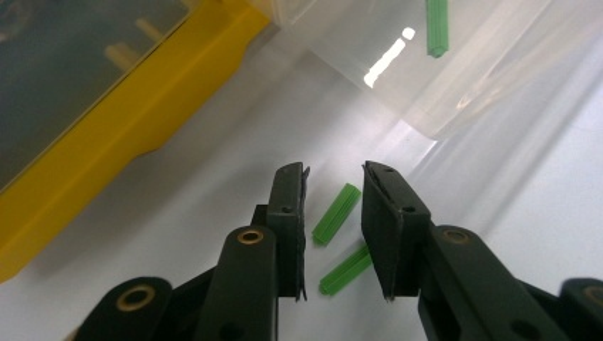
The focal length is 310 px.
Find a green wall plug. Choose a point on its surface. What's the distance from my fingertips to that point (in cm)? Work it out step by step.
Where the fingertips would meet: at (328, 191), depth ≈ 11.4 cm
Green wall plug: at (337, 213), depth ≈ 11.6 cm
Forward = object depth − fingertip depth = 11.6 − 11.4 = 0.2 cm
Right of the fingertips ≈ 0.4 cm
Down from the fingertips ≈ 0.9 cm
Straight-line distance = √(forward² + right² + down²) = √(0.2² + 0.4² + 0.9²) = 1.0 cm
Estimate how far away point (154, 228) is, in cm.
12.2
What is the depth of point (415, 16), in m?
0.14
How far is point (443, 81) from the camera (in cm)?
12.7
